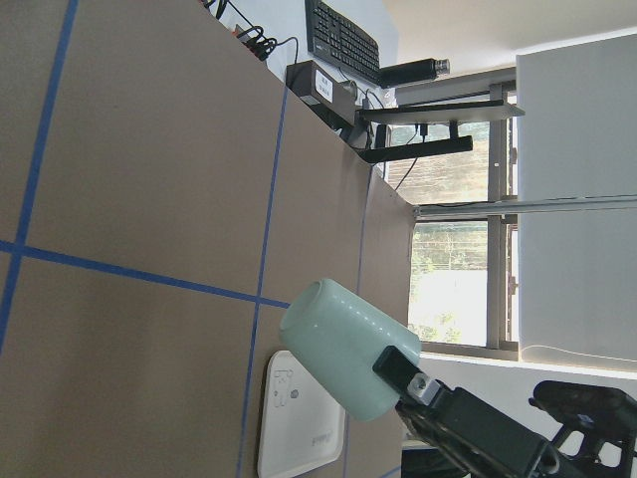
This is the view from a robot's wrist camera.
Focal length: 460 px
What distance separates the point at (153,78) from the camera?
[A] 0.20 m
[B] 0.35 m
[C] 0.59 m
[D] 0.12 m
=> [C] 0.59 m
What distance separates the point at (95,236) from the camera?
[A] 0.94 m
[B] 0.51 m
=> [B] 0.51 m
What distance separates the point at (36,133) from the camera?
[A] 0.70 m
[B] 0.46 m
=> [B] 0.46 m
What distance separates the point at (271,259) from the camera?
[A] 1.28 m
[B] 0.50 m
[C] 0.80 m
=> [C] 0.80 m
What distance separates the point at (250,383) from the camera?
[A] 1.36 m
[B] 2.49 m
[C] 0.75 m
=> [C] 0.75 m
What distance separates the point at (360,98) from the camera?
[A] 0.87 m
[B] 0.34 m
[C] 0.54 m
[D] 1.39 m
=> [D] 1.39 m
